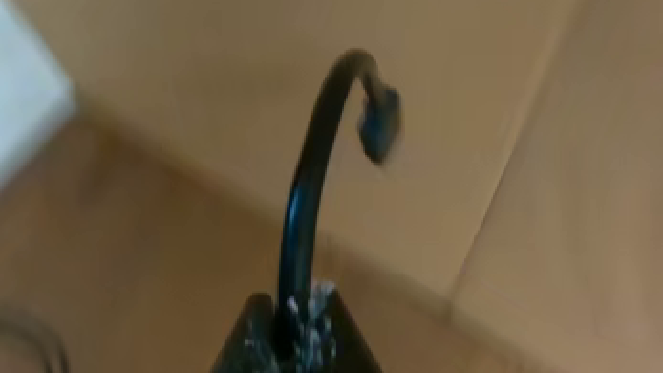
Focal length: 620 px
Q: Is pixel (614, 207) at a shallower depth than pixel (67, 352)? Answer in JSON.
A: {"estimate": true}
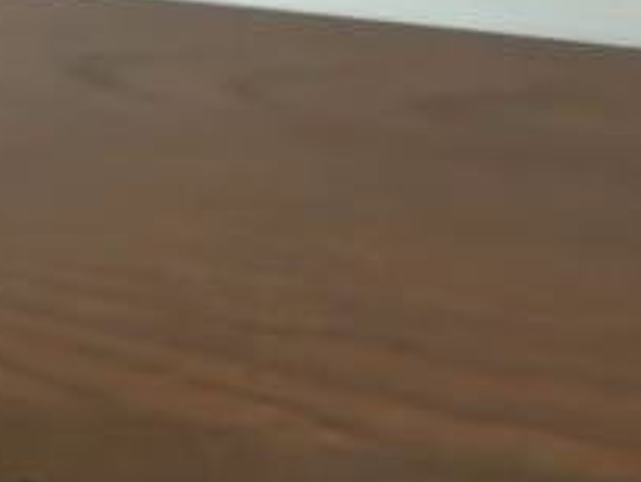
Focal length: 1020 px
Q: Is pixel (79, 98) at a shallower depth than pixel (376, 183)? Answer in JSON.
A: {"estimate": false}
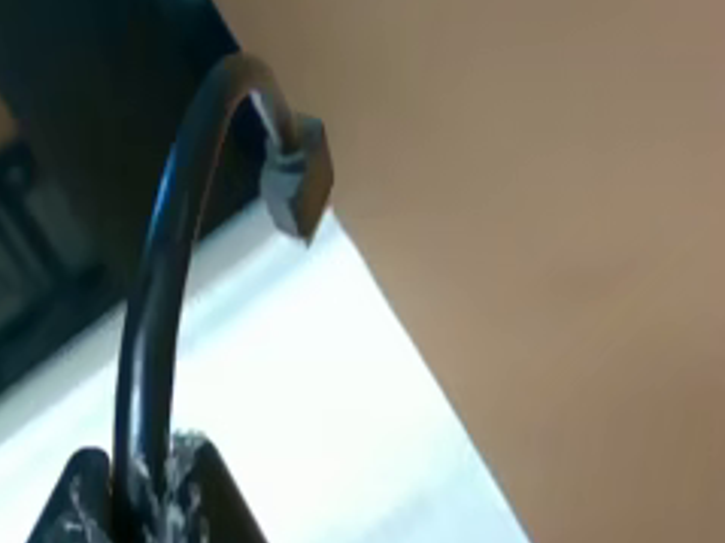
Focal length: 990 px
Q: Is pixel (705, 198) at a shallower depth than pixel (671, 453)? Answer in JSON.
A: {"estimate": true}
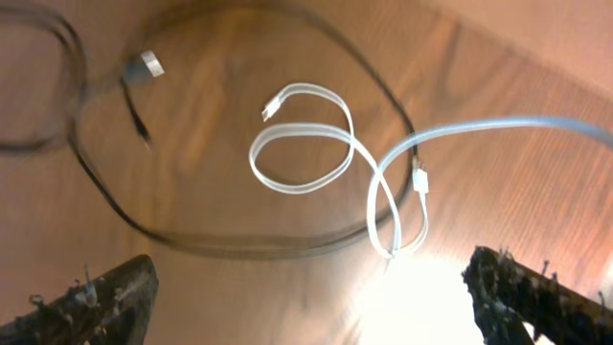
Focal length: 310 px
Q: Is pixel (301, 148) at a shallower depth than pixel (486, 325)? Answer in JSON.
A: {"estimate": false}
